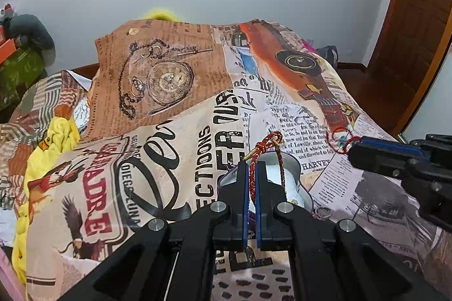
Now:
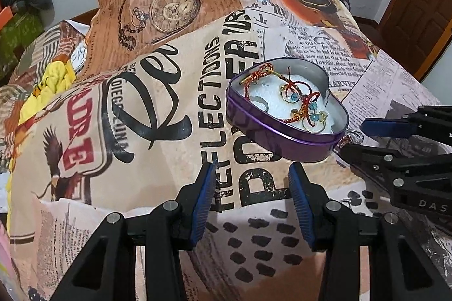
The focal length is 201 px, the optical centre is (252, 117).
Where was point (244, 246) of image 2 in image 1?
[233, 297]
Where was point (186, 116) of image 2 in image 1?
[186, 203]
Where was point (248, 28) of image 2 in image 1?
[236, 113]
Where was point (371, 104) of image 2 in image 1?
[343, 179]
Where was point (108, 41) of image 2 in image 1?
[109, 106]
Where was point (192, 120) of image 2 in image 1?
[191, 206]
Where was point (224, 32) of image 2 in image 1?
[214, 120]
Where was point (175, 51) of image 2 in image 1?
[173, 135]
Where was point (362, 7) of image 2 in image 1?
[350, 52]
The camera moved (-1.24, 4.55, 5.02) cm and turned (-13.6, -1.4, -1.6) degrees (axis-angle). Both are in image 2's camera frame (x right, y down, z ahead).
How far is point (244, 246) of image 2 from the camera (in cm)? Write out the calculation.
Match in image 1: (233, 297)
Lens distortion: too large to triangulate
Depth ~ 10.8 cm
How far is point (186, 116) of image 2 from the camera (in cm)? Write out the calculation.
Match in image 1: (186, 203)
Lens distortion: too large to triangulate
Depth ~ 17.3 cm
